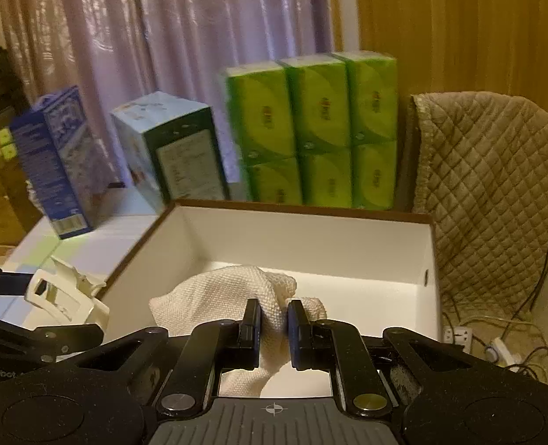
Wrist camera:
From the viewpoint of this shot, is pixel (100,55) under 3 metres away?
yes

Estimate how far pixel (315,352) lies from pixel (149,6) in the physical scene. Measure in m. A rough figure will do.
1.56 metres

Give the 3D distance separating pixel (226,183) and pixel (486,93). Measure in m. A rough figure will do.
0.51 metres

